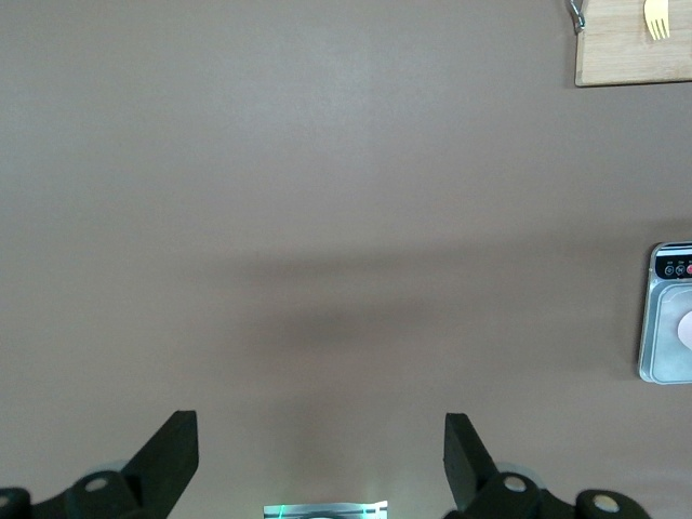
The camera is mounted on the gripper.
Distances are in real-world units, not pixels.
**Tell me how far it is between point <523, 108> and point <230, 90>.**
Approx. 35.9 centimetres.

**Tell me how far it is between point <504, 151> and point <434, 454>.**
Approx. 44.9 centimetres.

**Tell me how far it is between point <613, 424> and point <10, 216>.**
Approx. 89.3 centimetres.

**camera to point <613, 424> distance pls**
Approx. 62.5 centimetres.

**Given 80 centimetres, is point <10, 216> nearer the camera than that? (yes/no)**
Yes.

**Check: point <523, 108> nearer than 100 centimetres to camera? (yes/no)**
Yes.

